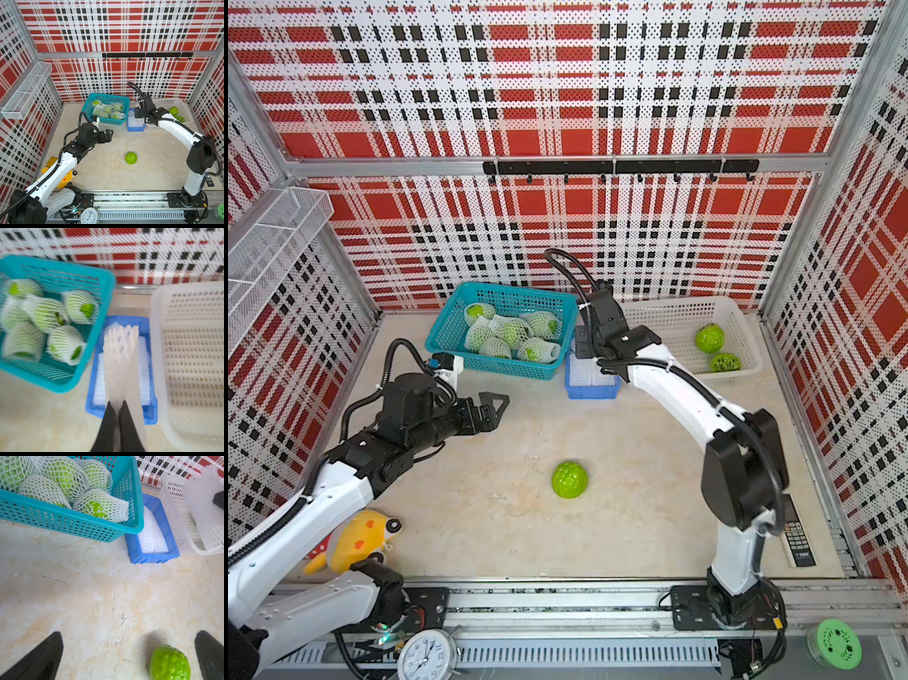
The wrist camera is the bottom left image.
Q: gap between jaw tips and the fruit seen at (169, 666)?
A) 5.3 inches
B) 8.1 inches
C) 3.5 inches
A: B
